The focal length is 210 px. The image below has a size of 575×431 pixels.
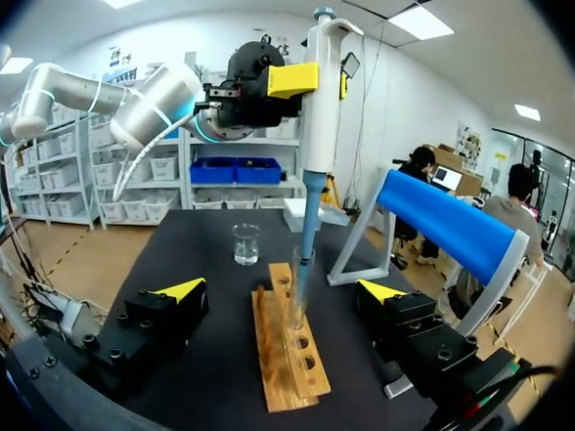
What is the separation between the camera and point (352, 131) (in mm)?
2407

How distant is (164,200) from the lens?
72.76 inches

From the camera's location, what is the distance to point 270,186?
77.47 inches

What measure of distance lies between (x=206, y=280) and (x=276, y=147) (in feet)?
7.038

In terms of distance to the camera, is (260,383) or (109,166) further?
(109,166)

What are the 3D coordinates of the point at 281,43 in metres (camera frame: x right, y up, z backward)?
(-0.058, 2.002, -1.789)

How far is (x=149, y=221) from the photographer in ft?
5.959

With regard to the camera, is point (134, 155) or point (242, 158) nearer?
point (134, 155)

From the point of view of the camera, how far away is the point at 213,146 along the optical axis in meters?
2.177

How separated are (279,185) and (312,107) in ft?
6.057

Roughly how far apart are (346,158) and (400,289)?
236.6cm

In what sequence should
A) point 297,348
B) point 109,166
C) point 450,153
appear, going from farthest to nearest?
1. point 450,153
2. point 109,166
3. point 297,348

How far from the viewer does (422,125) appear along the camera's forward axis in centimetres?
257.1

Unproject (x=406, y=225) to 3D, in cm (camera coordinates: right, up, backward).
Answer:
(103.1, -8.9, -158.1)

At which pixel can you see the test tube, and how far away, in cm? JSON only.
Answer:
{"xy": [297, 319], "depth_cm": 23.6}

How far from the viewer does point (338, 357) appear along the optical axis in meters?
0.273

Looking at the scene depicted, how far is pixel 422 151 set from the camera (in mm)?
1458

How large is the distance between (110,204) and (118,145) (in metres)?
0.646
